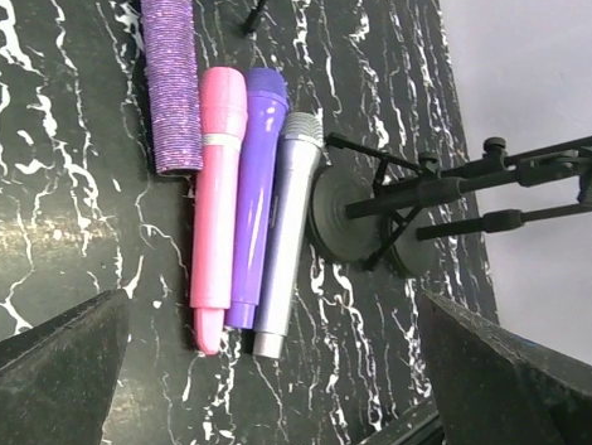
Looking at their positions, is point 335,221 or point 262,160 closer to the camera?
point 262,160

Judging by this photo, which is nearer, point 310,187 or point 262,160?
point 262,160

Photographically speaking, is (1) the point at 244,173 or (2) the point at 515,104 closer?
(1) the point at 244,173

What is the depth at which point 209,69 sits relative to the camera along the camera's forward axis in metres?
0.418

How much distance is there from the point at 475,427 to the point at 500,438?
12mm

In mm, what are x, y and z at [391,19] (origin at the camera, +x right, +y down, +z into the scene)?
(136, -291, 723)

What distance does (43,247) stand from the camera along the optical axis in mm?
322

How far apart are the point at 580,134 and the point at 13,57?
753mm

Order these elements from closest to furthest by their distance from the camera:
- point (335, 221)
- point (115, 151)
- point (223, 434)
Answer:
point (115, 151) → point (223, 434) → point (335, 221)

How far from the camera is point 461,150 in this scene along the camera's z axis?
2.711ft

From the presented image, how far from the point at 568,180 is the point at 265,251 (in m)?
0.565

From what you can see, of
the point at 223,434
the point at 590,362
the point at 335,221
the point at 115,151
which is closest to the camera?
the point at 115,151

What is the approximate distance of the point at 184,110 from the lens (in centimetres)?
38.3

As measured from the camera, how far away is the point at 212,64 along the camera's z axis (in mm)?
459

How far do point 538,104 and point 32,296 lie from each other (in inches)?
30.27

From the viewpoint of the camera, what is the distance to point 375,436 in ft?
1.803

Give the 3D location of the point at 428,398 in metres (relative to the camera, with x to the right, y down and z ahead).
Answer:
(0.173, 0.230, 0.638)

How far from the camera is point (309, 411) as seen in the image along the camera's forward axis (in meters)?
0.477

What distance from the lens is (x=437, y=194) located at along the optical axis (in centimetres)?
46.0

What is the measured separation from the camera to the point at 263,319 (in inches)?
16.72

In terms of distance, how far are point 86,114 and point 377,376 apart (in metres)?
0.411

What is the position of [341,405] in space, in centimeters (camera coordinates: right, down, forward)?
(4.8, 19.2, 51.3)

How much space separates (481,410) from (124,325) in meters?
0.099
